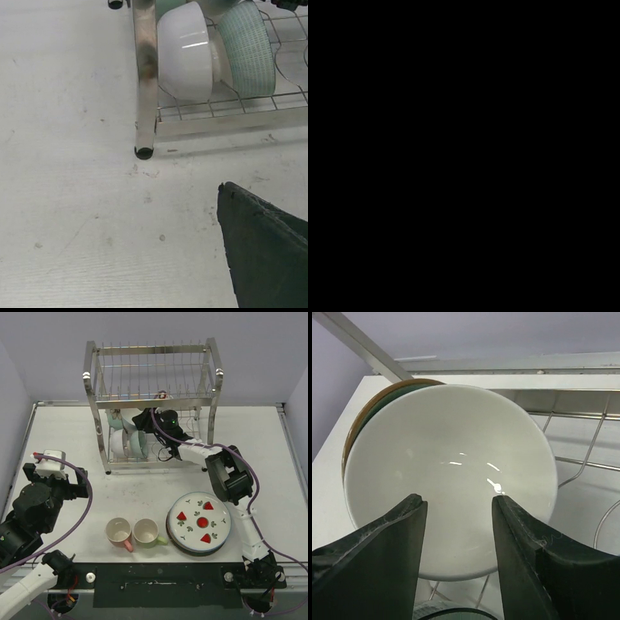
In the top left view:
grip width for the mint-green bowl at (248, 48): 44 millimetres.
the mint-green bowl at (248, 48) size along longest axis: 101 millimetres.
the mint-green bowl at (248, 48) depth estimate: 403 millimetres.
